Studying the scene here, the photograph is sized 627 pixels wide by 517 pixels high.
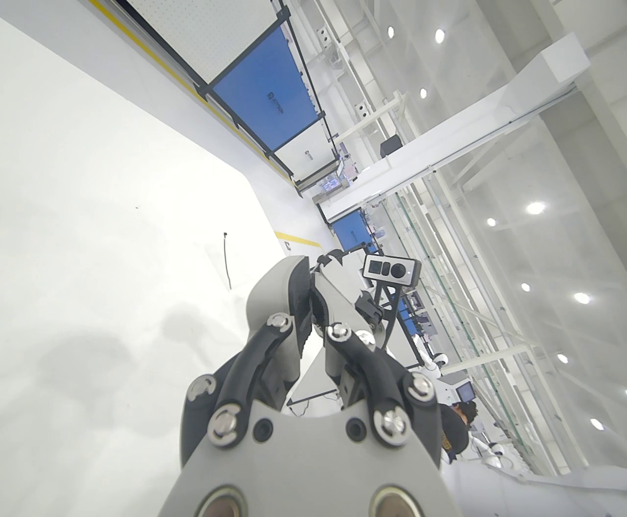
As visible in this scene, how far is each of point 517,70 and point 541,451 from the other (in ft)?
18.890

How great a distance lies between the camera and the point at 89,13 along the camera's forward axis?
1019 millimetres

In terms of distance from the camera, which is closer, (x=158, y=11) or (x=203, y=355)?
(x=203, y=355)

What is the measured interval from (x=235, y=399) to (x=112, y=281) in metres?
0.242

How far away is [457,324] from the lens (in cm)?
424.8

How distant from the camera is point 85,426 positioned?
169 mm

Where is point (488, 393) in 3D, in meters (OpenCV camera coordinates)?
(3.381, 2.458, 4.068)

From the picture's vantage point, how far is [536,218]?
111.03 inches

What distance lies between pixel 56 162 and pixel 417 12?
487.0 centimetres

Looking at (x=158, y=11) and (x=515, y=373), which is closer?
(x=158, y=11)

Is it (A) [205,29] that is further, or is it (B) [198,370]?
(A) [205,29]

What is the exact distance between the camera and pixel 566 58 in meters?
1.865

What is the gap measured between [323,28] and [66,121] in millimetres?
5200

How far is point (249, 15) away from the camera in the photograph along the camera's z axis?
1.390m

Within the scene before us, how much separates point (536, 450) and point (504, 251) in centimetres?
350.5

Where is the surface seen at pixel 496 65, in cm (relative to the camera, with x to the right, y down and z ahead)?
(220.8, -228.6, 253.9)

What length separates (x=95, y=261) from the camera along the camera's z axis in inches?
8.57

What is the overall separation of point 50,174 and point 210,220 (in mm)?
215

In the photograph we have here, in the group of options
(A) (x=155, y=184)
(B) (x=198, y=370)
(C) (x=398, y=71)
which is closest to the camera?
(B) (x=198, y=370)

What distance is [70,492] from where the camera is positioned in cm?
15.0

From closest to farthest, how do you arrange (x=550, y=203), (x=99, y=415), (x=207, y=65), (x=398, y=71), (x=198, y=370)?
(x=99, y=415)
(x=198, y=370)
(x=207, y=65)
(x=550, y=203)
(x=398, y=71)

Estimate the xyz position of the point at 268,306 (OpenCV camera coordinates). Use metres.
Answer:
(-0.018, 0.021, 0.103)

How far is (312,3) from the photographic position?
3716 millimetres
